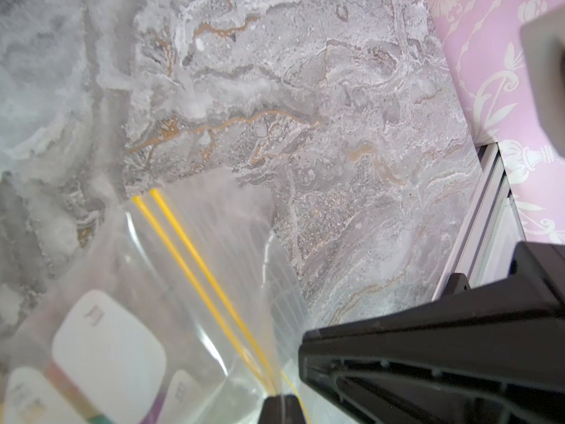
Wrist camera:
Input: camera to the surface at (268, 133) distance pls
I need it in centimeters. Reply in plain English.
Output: From the look of it, the surface at (268, 133) is 17.5 centimetres from the camera.
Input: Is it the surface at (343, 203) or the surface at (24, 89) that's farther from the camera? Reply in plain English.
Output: From the camera's viewpoint, the farther of the surface at (343, 203) and the surface at (24, 89) is the surface at (343, 203).
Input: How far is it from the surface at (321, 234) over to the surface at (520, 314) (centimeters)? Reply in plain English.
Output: A straight line from the surface at (321, 234) to the surface at (520, 314) would be 11.5 centimetres long.
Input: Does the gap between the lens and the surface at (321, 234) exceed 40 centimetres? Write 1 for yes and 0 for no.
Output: 0
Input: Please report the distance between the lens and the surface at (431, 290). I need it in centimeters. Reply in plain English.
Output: The range from the camera to the surface at (431, 290) is 27.4 centimetres.
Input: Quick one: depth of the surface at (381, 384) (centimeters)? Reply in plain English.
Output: The camera depth at the surface at (381, 384) is 10.9 centimetres.
